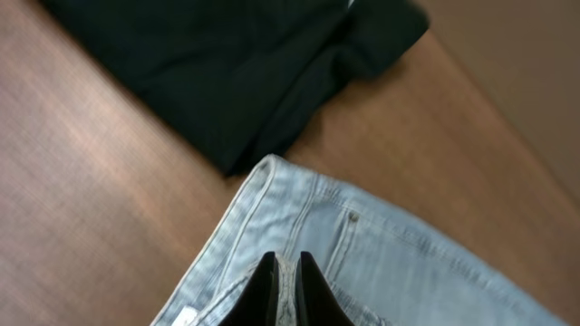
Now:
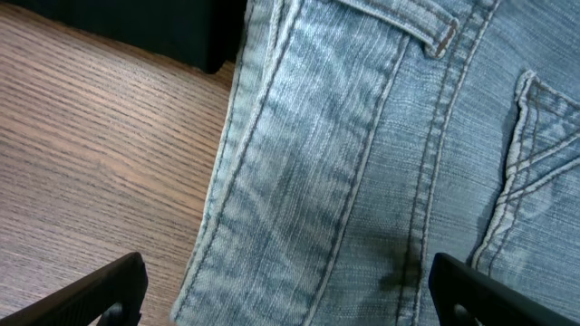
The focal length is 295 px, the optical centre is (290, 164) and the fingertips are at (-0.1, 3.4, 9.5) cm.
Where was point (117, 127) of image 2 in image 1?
[155, 178]
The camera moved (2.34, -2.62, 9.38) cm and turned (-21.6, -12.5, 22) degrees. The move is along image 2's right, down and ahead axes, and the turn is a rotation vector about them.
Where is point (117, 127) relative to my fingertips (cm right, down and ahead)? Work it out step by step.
Same point in image 1: (155, 178)
Lens distortion: small
Without the rotation = (155, 178) rotated by (21.6, 12.5, -22) degrees = (217, 105)
Parallax in x = 217 − 117 = 100 px
Pixels from centre = 217 − 290 = -73 px
Depth = (focal length × move right − pixels from centre × move ahead) ÷ parallax = (295 × 2.34 − (-73) × 9.38) ÷ 100 = (690.3 − (-684.74)) ÷ 100 = 1375.04 ÷ 100 = 13.8 cm
Right of the camera = (x − centre x) × depth ÷ focal length = (117 − 290) × 13.8 ÷ 295 = -8.1 cm
Down from the camera = (y − centre y) × depth ÷ focal length = (127 − 164) × 13.8 ÷ 295 = -1.7 cm
From the fingertips = (right, down, depth) − fingertips = (-8.1, -1.7, 13.8) − (-0.1, 3.4, 9.5) = (-8.0, -5.1, 4.3) cm
Between the fingers? no
